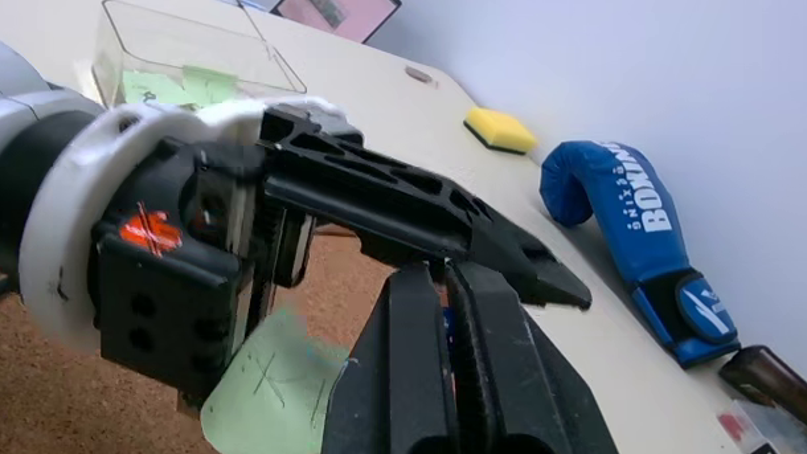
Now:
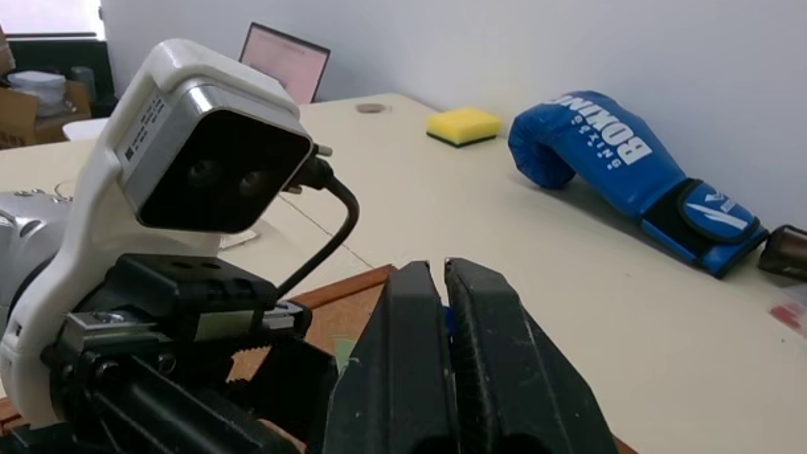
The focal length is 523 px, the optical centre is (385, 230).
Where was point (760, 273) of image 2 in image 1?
[718, 378]
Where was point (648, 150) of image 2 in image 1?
[669, 226]
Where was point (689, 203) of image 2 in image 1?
[687, 290]
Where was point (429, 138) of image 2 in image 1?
[464, 127]
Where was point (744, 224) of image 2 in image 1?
[725, 329]
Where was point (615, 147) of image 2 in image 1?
[642, 211]
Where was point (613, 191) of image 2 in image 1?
[622, 250]
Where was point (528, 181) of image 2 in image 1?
[543, 208]
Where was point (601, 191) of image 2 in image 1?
[611, 245]
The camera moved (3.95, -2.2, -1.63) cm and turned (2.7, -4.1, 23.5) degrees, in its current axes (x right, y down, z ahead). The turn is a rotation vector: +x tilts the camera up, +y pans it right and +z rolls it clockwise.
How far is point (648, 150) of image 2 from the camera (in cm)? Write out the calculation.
In image 1: (669, 226)
Lens distortion: small
With the camera's turn undone = (669, 226) rotated by (-2.7, 4.1, -23.5) degrees = (696, 125)
Shift in x = 696 - 648 = 48 px
Pixels from centre = 696 - 385 = 311 px
Depth = (focal length × move right - pixels from centre × move ahead) / shift = (523 × 3.95 - 311 × (-1.63)) / 48 = (2065.85 - (-506.93)) / 48 = 2572.78 / 48 = 53.6 cm
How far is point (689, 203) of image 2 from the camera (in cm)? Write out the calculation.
In image 1: (687, 290)
Lens distortion: small
With the camera's turn undone = (687, 290) rotated by (-2.7, 4.1, -23.5) degrees = (742, 178)
Shift in x = 742 - 689 = 53 px
Pixels from centre = 742 - 385 = 357 px
Depth = (focal length × move right - pixels from centre × move ahead) / shift = (523 × 3.95 - 357 × (-1.63)) / 53 = (2065.85 - (-581.91)) / 53 = 2647.76 / 53 = 50.0 cm
